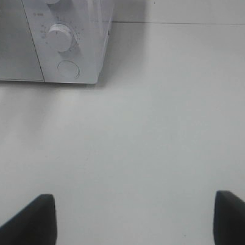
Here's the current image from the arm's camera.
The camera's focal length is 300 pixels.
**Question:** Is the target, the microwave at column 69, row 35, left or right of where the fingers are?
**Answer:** left

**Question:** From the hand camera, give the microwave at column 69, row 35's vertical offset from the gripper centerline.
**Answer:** up 4.8 cm

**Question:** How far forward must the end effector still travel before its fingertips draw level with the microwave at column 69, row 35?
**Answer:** 36.7 cm

